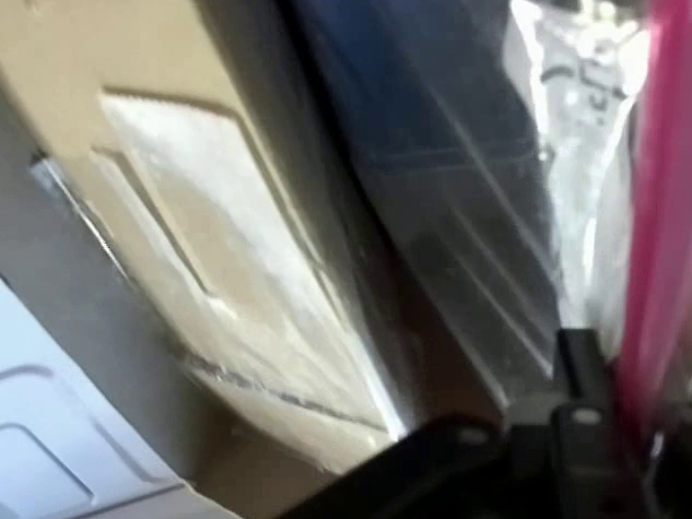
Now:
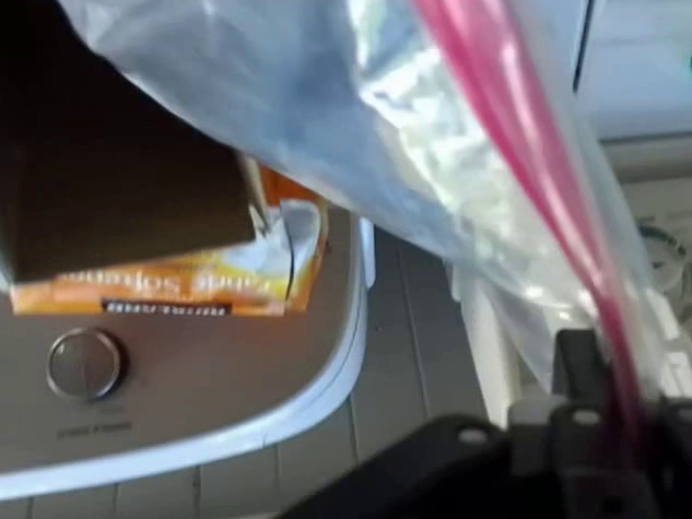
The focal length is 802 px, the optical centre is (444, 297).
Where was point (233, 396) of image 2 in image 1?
out of view
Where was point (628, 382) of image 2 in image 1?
on the gripper
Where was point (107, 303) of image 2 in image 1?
hidden
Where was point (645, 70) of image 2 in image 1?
out of view
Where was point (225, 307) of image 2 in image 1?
hidden
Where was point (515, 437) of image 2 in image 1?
on the gripper
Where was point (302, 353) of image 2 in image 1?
out of view
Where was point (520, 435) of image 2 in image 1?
on the gripper
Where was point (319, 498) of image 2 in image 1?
on the gripper
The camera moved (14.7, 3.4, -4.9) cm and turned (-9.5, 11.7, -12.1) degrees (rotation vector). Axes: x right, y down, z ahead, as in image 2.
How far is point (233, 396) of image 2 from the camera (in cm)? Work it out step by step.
Same point in image 1: out of view, so can't triangulate
Depth ≈ 57.0 cm
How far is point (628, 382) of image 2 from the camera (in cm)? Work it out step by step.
Same point in image 1: it moves with the camera, so can't triangulate
Depth ≈ 14.0 cm
